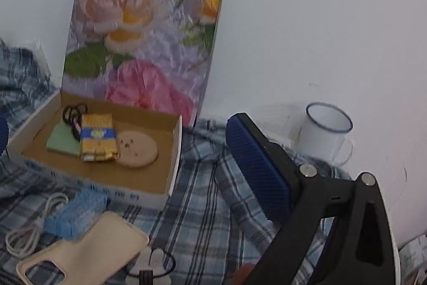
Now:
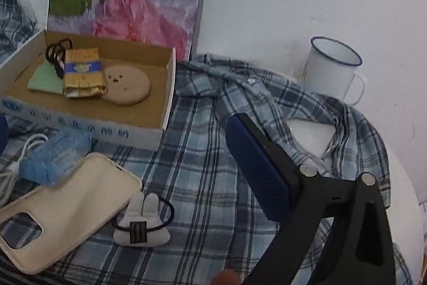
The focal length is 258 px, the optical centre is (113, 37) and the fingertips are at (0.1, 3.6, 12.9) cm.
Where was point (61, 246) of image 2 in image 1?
out of view
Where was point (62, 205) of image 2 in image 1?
[81, 256]
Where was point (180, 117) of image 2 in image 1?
[183, 179]
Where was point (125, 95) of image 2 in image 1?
[136, 160]
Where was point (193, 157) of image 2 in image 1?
[193, 216]
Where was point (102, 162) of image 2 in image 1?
[115, 220]
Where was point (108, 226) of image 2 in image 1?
[120, 273]
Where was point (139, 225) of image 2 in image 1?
[146, 273]
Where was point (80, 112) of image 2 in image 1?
[97, 177]
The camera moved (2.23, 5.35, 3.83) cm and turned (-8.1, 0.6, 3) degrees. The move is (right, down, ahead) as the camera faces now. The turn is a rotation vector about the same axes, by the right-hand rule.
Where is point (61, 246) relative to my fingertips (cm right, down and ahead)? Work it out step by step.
Same point in image 1: out of view, so can't triangulate
Depth ≈ 15.3 cm
Right of the camera ≈ -4.1 cm
Down from the camera ≈ 16.6 cm
From the fingertips = (right, down, depth) - fingertips = (-4.1, 16.6, 15.3) - (0.1, 3.6, 12.9) = (-4.2, 13.0, 2.4) cm
Would the fingertips close on that exact spot? no
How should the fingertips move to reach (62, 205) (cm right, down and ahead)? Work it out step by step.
Same point in image 1: (81, 256)
Lens distortion: too large to triangulate
Depth ≈ 20.0 cm
Right of the camera ≈ -4.7 cm
Down from the camera ≈ 15.6 cm
From the fingertips = (right, down, depth) - fingertips = (-4.7, 15.6, 20.0) - (0.1, 3.6, 12.9) = (-4.8, 12.0, 7.1) cm
Would the fingertips close on that exact spot? no
